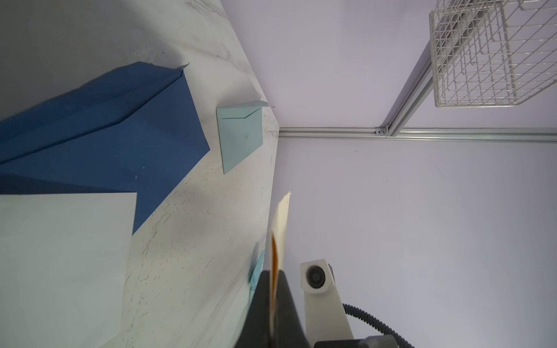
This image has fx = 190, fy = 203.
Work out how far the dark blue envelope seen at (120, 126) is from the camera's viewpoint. about 7.0 inches
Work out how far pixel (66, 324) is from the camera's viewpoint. about 5.9 inches
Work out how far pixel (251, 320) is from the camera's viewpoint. about 2.6 inches
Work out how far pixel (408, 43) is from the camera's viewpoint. about 14.6 inches
